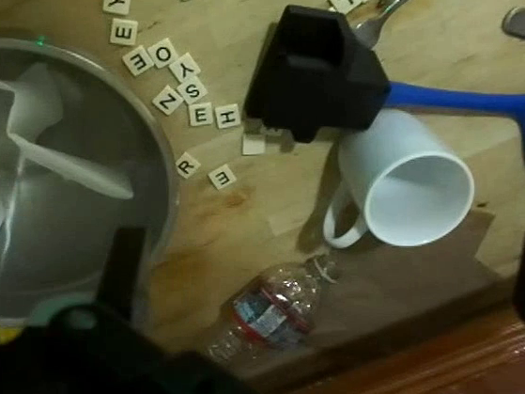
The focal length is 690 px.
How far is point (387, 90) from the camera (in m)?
0.50
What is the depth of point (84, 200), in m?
0.54
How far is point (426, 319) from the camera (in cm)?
69.2
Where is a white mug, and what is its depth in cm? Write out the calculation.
Location: (410, 205)
Edge pixels: (398, 110), (398, 245)
Apparent span = 245 − 110 = 135 px
Physical span ≈ 10.6 cm
Depth = focal length × physical span / apparent span = 690 × 10.6 / 135 = 54.2 cm
